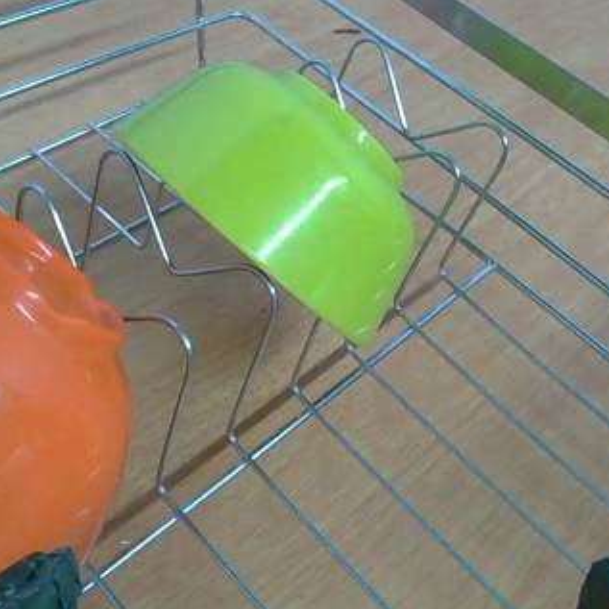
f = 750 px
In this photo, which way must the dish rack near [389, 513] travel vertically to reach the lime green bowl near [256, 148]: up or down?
Up
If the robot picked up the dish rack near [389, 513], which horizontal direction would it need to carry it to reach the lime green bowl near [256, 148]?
Left
